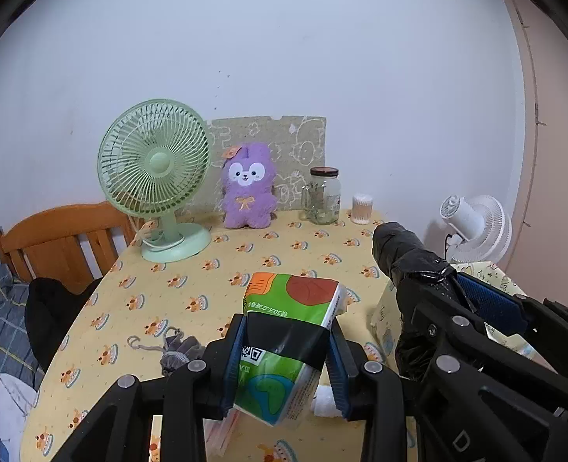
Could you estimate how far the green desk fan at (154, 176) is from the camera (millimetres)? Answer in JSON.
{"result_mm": 356}
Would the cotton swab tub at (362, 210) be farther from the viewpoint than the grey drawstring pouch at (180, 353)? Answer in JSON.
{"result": true}
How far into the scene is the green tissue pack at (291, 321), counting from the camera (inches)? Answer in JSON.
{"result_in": 3.8}
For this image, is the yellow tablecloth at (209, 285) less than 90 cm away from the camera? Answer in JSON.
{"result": true}
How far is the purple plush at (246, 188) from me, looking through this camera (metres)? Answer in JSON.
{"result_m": 0.574}
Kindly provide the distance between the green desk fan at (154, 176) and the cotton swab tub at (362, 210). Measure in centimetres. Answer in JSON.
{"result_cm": 49.9}
